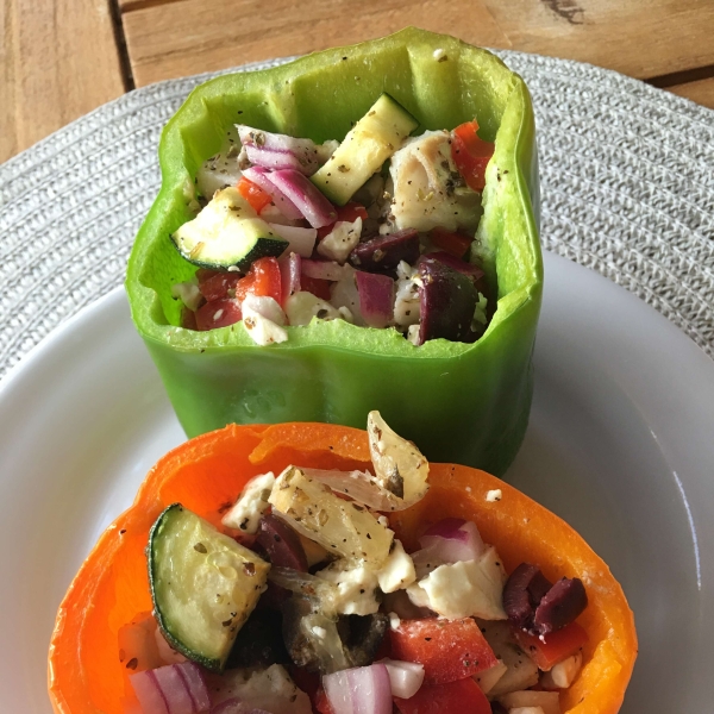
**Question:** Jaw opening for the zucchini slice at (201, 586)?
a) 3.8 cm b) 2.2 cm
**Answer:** b

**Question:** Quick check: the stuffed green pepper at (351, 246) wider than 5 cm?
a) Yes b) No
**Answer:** a

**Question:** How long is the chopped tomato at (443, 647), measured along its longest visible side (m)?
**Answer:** 0.019 m

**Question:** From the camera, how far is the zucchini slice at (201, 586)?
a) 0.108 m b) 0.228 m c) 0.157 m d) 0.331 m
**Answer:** b

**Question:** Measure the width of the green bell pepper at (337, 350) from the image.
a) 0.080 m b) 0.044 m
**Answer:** a

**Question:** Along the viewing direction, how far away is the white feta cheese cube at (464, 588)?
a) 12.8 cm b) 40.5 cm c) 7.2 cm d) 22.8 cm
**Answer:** d

